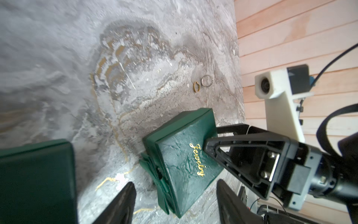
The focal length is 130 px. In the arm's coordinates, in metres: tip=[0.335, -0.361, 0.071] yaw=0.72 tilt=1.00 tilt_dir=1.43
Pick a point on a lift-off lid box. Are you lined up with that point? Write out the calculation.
Lift-off lid box: at (179, 155)
Where the gripper would land if lowered straight down: (136, 171)
Gap right in the image ≈ 0.027 m
Gap up in the image ≈ 0.015 m
Image right, in the arm's axes = (cos(yaw), sin(yaw)) = (cos(0.72), sin(0.72)) = (0.752, 0.659)
Image up, in the arm's axes = (-sin(yaw), cos(yaw)) = (-0.659, 0.752)
Move = gap right × image right + gap up × image up = 0.027 × (0.752, 0.659) + 0.015 × (-0.659, 0.752) = (0.010, 0.029) m
Goal = tip + move = (0.335, -0.361) + (0.010, 0.029) = (0.345, -0.332) m
Length of the move = √(0.010² + 0.029²) = 0.031 m
Lined up (within 0.02 m)? 0.031 ≥ 0.02, so no
